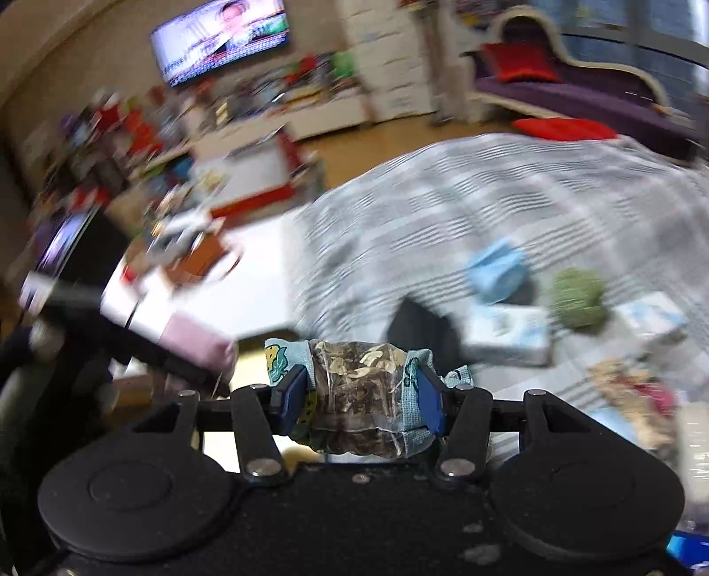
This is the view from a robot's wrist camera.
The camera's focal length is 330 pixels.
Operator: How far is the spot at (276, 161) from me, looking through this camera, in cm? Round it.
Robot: 75 centimetres
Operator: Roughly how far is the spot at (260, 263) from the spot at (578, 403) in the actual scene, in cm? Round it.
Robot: 61 centimetres
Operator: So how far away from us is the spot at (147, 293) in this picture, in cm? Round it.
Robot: 69 centimetres
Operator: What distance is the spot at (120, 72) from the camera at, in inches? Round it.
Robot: 76 inches
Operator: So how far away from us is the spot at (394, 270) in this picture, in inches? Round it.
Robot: 16 inches
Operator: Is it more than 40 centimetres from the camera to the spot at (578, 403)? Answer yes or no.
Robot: no
